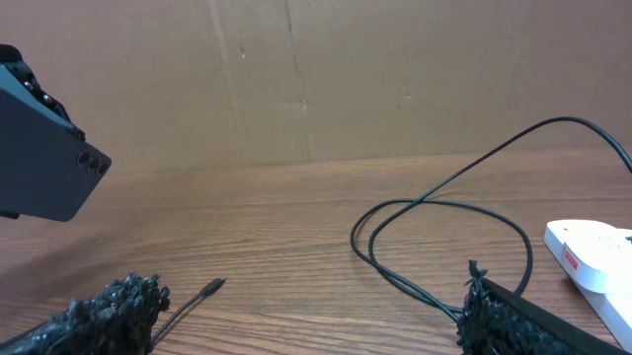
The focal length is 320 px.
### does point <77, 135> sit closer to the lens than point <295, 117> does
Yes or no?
yes

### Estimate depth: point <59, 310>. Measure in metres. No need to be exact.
approximately 0.37 meters

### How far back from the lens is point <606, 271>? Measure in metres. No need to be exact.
approximately 0.25 meters

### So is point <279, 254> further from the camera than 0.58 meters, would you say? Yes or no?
no

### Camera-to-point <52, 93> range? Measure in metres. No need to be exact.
approximately 0.72 meters

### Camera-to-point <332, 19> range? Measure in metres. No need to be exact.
approximately 0.54 meters

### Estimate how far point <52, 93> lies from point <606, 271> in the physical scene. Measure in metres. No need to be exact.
approximately 0.98 meters

